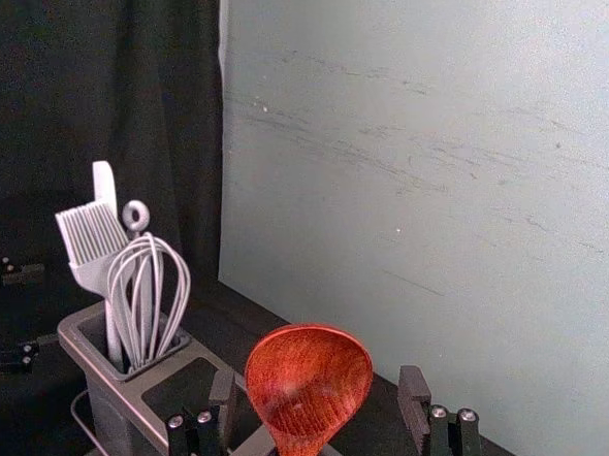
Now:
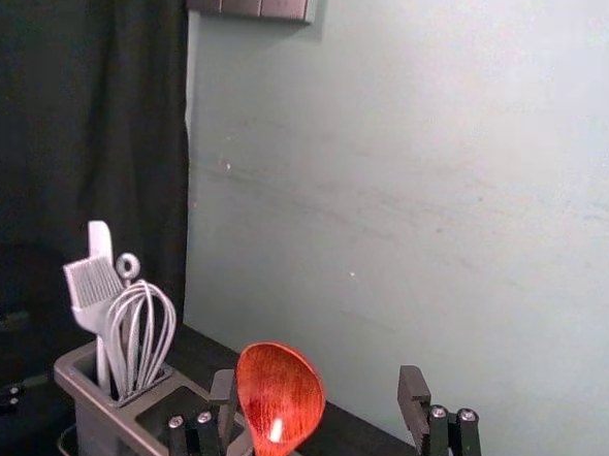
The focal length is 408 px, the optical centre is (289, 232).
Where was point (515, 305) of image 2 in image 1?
[589, 271]
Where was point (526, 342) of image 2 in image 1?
[599, 312]
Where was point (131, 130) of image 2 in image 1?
[160, 70]
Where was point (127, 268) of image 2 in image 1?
[135, 218]
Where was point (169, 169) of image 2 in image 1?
[202, 113]
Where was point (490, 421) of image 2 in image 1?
[545, 394]
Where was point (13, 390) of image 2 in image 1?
[27, 348]
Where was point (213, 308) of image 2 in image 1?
[248, 262]
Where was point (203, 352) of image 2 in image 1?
[235, 309]
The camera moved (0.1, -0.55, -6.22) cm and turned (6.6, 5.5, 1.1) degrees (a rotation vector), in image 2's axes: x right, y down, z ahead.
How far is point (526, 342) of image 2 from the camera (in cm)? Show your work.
Match in image 1: (599, 312)
Lens distortion: small
With the camera's turn undone = (599, 312) rotated by (-6.6, -5.5, -1.1) degrees = (550, 350)
Parallax in x = 550 - 526 = 24 px
Pixels from centre = 550 - 289 = 261 px
Depth = (focal length * move right - pixels from centre * move ahead) / parallax = (408 * 0.1 - 261 * (-6.22)) / 24 = (40.8 - (-1623.42)) / 24 = 1664.22 / 24 = 69.3 cm
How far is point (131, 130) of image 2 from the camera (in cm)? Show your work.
Match in image 1: (160, 70)
Lens distortion: small
With the camera's turn undone = (160, 70) rotated by (-6.6, -5.5, -1.1) degrees = (119, 120)
Parallax in x = 119 - 131 = -12 px
Pixels from centre = 119 - 289 = -170 px
Depth = (focal length * move right - pixels from centre * move ahead) / parallax = (408 * 0.1 - (-170) * (-6.22)) / (-12) = (40.8 - 1057.4) / (-12) = -1016.6 / (-12) = 84.7 cm
